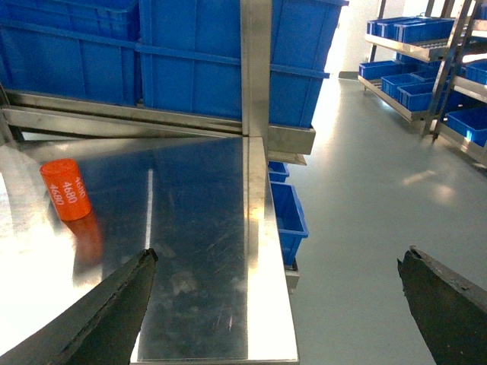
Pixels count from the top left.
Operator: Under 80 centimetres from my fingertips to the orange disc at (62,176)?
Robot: Yes
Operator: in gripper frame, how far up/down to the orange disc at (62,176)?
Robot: Down by 12.9 centimetres
